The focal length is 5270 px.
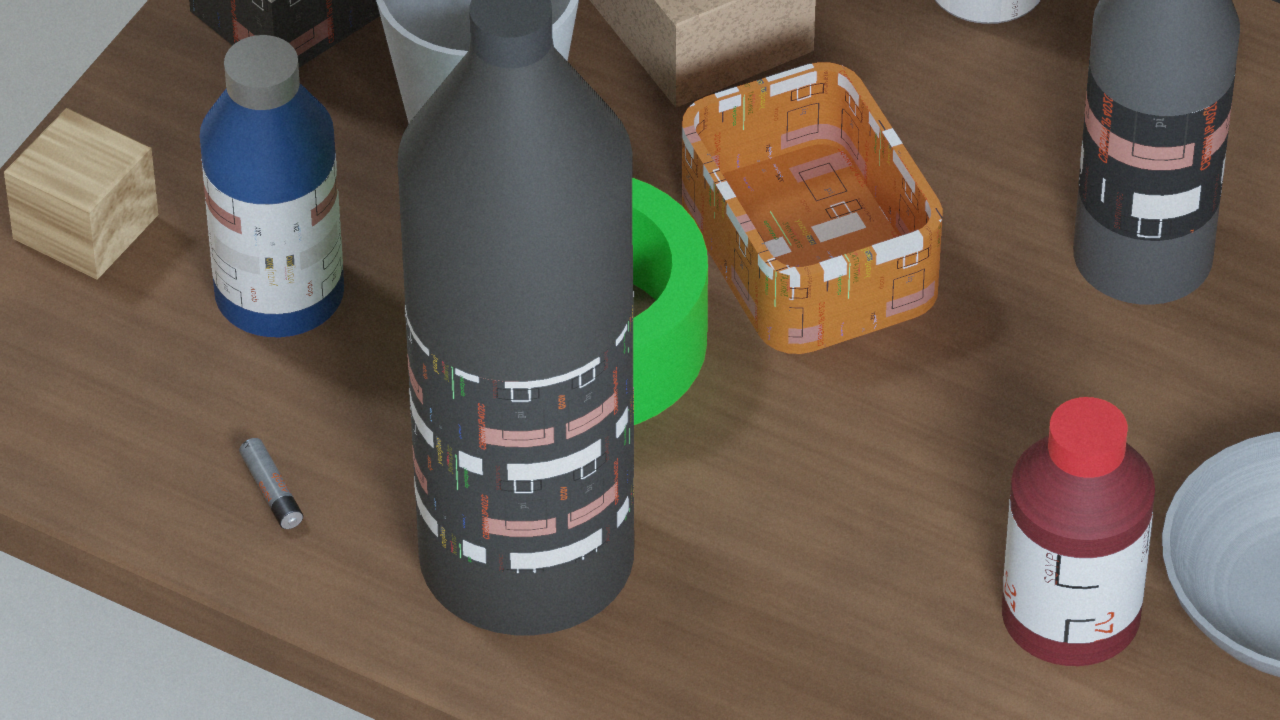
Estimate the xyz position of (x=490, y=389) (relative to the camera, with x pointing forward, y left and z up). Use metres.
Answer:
(2.007, 0.057, -0.011)

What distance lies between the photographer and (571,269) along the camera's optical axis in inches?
77.25

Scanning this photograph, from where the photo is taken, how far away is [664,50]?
2297mm

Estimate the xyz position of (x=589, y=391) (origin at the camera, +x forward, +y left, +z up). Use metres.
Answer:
(2.020, 0.019, -0.012)

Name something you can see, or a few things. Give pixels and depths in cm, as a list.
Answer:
- battery (271, 483): 215.7 cm
- tray (811, 207): 226.9 cm

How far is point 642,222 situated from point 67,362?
24.9 centimetres

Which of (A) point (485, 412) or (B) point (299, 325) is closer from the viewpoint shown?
(A) point (485, 412)

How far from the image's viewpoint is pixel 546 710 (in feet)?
6.866

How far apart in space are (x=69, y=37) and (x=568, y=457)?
1.458 meters

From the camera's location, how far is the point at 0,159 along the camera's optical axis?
11.035 feet

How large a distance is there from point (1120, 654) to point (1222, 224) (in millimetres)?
242

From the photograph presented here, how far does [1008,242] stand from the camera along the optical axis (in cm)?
225.9

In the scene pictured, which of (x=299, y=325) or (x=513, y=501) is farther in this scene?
(x=299, y=325)

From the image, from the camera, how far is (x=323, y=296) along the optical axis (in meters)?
2.218

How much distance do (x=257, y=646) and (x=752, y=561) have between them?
8.02 inches

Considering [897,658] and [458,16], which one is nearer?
[897,658]

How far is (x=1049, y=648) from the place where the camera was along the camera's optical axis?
2.102 m

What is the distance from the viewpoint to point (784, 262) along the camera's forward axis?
2248mm
